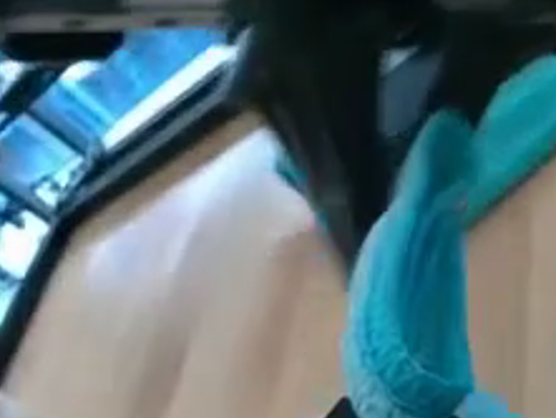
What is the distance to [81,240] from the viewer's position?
2.669ft

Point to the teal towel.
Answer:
(411,316)

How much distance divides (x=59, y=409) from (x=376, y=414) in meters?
0.547

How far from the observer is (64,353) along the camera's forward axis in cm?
65.6

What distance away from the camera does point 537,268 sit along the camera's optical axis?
1.057 feet

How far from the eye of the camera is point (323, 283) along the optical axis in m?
0.434

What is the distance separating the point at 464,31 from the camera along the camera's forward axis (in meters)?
0.195

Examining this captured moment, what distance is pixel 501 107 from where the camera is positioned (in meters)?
0.388

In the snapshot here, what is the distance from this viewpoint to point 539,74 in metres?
0.382

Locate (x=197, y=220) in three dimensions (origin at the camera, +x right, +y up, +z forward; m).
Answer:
(-0.060, -0.010, 0.621)

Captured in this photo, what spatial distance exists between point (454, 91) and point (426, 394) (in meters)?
0.124

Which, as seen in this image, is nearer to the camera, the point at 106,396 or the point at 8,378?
the point at 106,396

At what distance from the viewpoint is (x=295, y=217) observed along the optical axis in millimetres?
506

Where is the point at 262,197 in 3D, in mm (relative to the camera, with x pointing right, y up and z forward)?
(-9, 6, 560)

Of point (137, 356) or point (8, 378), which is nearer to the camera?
point (137, 356)

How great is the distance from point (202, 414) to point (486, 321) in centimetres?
18.6

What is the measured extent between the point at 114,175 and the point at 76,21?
0.610m

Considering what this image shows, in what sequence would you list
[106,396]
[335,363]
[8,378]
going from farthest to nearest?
[8,378]
[106,396]
[335,363]
